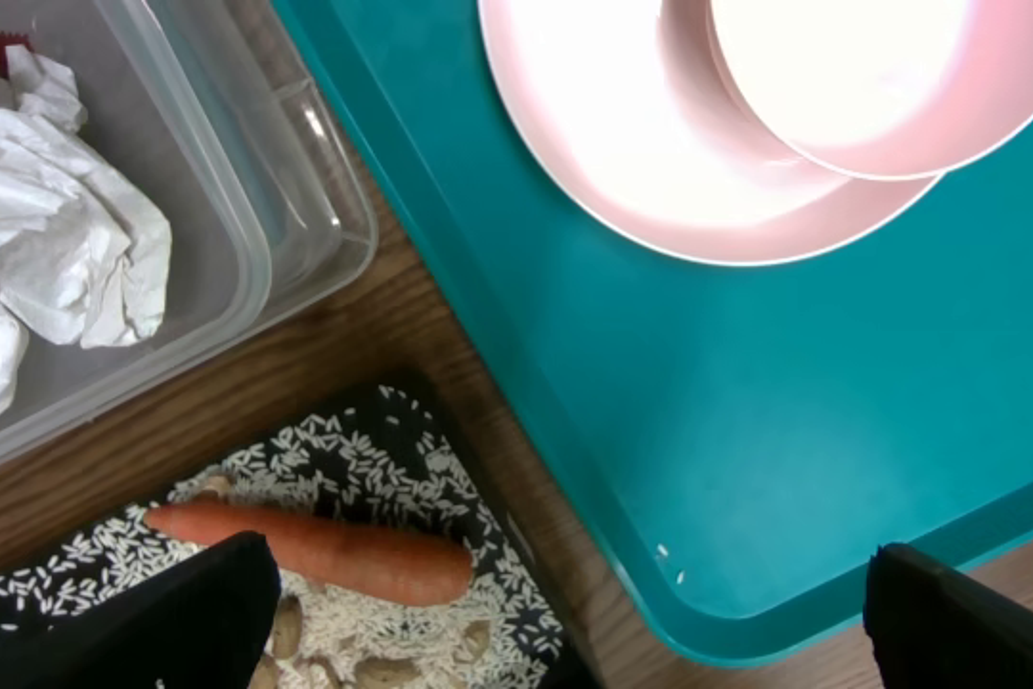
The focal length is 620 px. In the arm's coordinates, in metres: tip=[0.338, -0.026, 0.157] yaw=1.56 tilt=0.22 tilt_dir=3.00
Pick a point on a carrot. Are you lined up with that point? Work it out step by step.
Carrot: pixel (408, 567)
Spot straight below the gripper: (561, 335)
Error right in the picture ≈ -0.060 m
Error up in the picture ≈ -0.089 m
Picture right, in the arm's axes = (cos(yaw), sin(yaw)) = (cos(1.56), sin(1.56)) = (0.011, 1.000)
Picture up, in the arm's axes = (-sin(yaw), cos(yaw)) = (-1.000, 0.011)
Move = error right × picture right + error up × picture up = -0.060 × (0.011, 1.000) + (-0.089) × (-1.000, 0.011) = (0.088, -0.061) m
New position = tip + move = (0.338, -0.026) + (0.088, -0.061) = (0.426, -0.087) m
Distance to move = √(0.088² + (-0.061)²) = 0.107 m
Lined up (within 0.02 m)? 0.107 ≥ 0.02, so no
